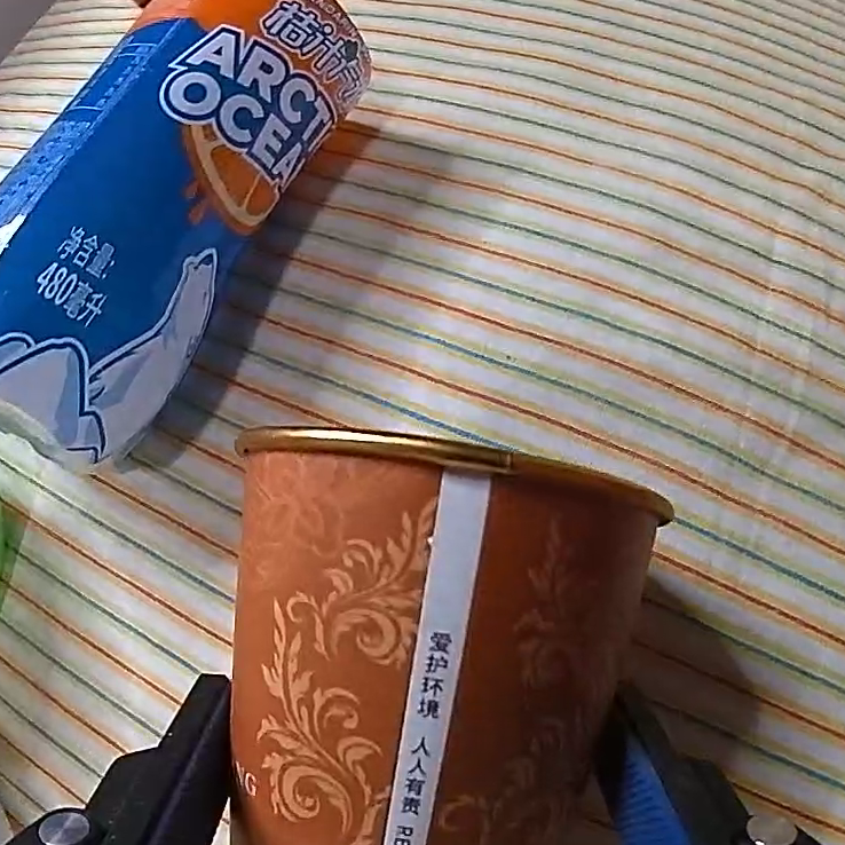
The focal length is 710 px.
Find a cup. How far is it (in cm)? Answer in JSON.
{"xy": [427, 724], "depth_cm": 8.1}
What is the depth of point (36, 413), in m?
0.121
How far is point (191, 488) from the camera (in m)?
0.162
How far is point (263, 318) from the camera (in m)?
0.169
